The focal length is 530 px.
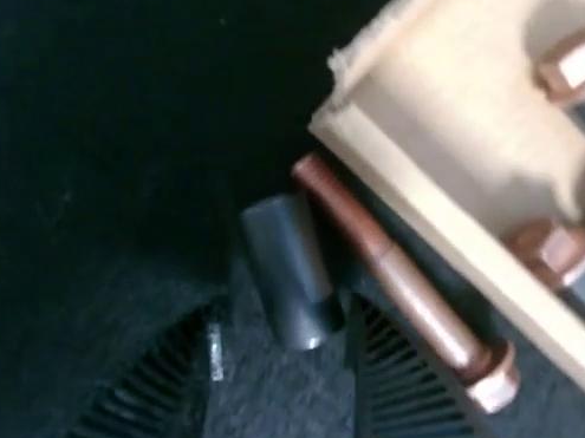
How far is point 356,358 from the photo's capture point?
10.7 centimetres

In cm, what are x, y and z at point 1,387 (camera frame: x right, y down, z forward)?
(-7.5, 4.4, 13.5)

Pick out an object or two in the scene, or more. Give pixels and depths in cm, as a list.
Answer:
- dark sleeve (290, 272): 12.1 cm
- cardboard box (420, 197): 10.5 cm
- bare copper bolt (402, 286): 13.1 cm

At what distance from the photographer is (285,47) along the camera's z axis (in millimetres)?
132

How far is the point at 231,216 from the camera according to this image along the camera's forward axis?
5.33 inches

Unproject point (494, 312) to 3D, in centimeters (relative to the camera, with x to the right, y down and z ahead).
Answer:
(5.4, 2.5, 14.4)

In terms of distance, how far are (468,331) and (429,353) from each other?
3.3 cm

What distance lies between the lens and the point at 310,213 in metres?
0.126

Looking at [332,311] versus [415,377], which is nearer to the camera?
[415,377]

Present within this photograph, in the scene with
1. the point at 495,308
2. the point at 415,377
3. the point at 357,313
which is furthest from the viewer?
the point at 495,308

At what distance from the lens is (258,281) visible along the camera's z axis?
125 mm

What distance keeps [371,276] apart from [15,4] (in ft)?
0.360

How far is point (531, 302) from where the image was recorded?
0.116 meters

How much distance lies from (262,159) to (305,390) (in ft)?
0.203

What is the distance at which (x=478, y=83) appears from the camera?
5.32 inches

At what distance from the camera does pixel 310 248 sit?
12.3 cm

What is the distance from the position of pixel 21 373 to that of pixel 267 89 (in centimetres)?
9.6

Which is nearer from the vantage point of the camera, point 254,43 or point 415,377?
point 415,377
